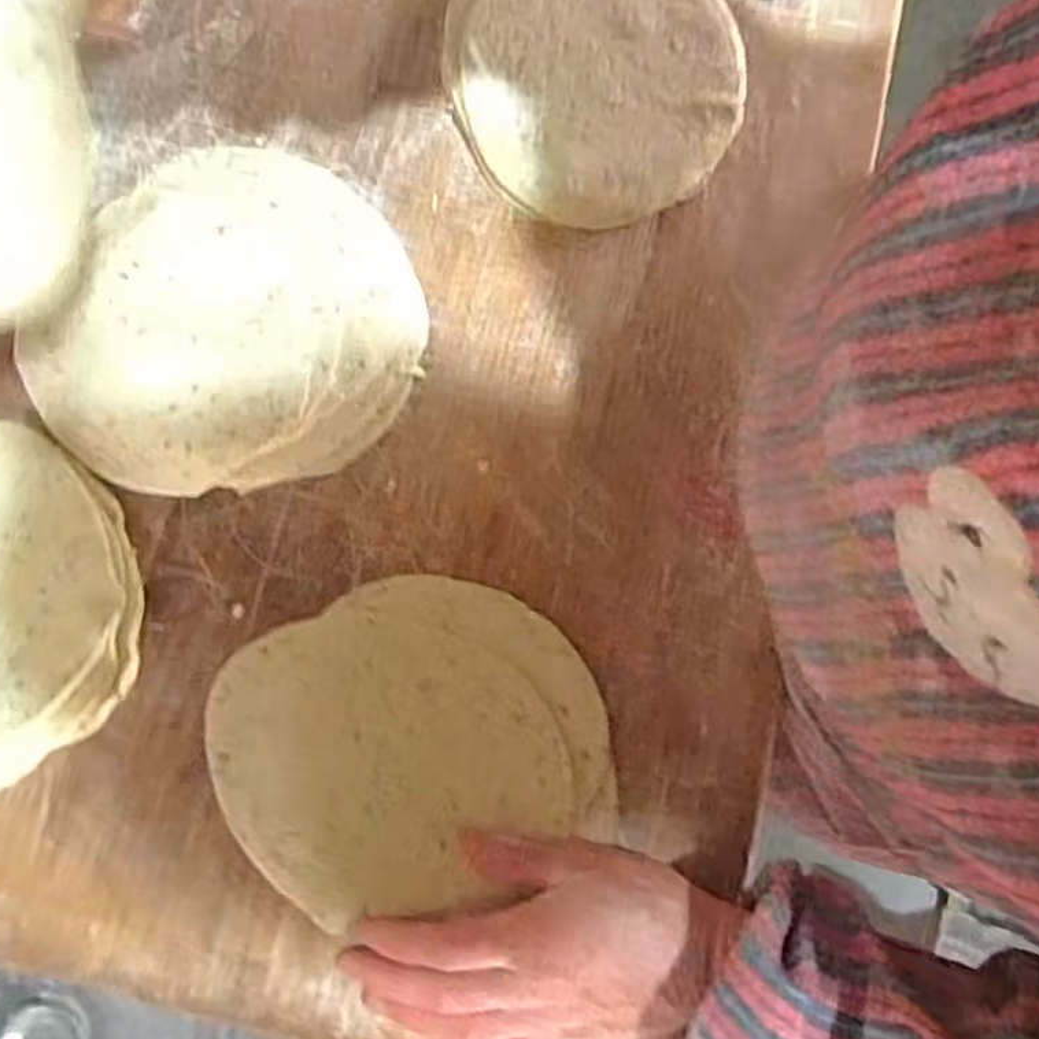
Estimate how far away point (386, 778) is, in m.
0.39
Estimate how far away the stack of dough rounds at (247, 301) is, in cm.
41.6
